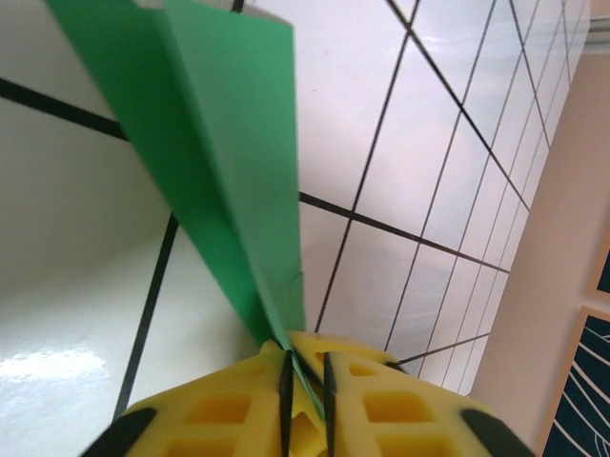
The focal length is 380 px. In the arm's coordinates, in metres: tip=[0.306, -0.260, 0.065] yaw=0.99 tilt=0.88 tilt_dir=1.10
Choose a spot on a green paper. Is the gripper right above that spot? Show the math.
Green paper: pixel (224, 143)
Spot straight below the gripper: (180, 292)
Error right in the image ≈ 0.018 m
Error up in the image ≈ 0.049 m
Image right, in the arm's axes = (cos(yaw), sin(yaw)) = (cos(0.99), sin(0.99)) = (0.549, 0.836)
Image up, in the arm's axes = (-sin(yaw), cos(yaw)) = (-0.836, 0.549)
Move = error right × image right + error up × image up = 0.018 × (0.549, 0.836) + 0.049 × (-0.836, 0.549) = (-0.031, 0.042) m
Target = tip + move = (0.306, -0.260) + (-0.031, 0.042) = (0.275, -0.218) m
Length of the move = √((-0.031)² + 0.042²) = 0.052 m
Lined up (within 0.02 m)? 0.052 ≥ 0.02, so no
